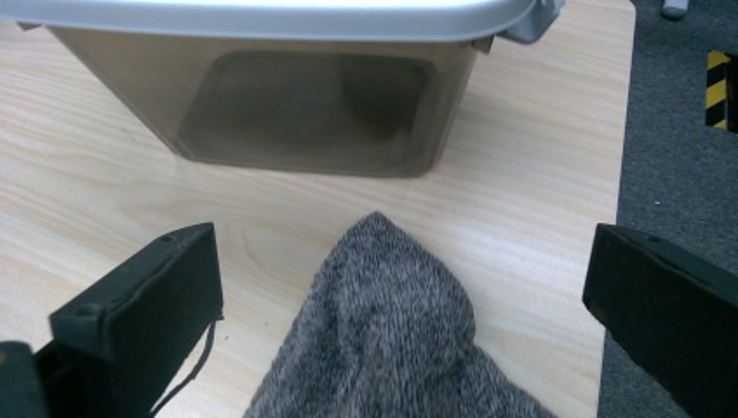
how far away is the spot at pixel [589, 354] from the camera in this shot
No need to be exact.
0.19 metres
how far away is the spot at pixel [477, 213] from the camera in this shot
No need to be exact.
0.24 metres
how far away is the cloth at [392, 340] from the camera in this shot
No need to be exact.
0.17 metres
